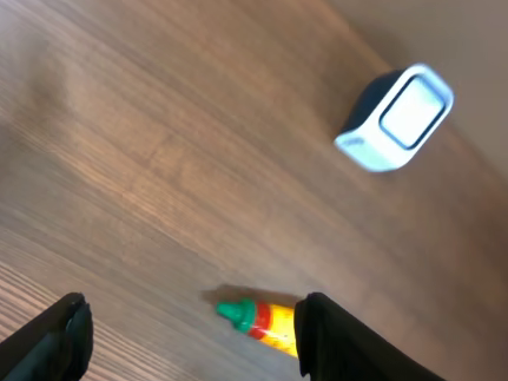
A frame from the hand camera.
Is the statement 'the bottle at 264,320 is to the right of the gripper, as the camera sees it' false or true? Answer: True
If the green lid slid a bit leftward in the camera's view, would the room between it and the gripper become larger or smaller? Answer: Smaller
